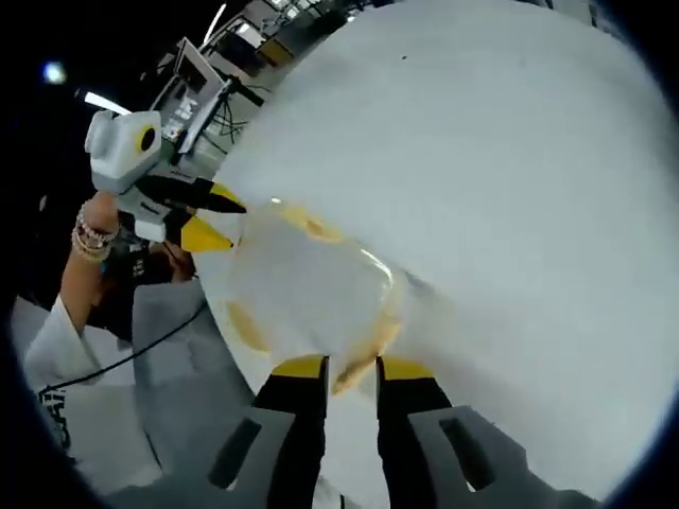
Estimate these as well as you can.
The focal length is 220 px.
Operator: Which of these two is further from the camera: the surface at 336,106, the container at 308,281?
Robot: the surface at 336,106
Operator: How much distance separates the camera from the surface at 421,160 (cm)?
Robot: approx. 21.0 centimeters
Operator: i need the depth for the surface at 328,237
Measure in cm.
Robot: approx. 24.9 centimeters
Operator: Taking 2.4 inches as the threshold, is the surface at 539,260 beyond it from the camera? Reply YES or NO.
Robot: YES
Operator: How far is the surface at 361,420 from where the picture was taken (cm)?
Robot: approx. 17.1 centimeters
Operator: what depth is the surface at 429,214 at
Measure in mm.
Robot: approx. 192 millimeters
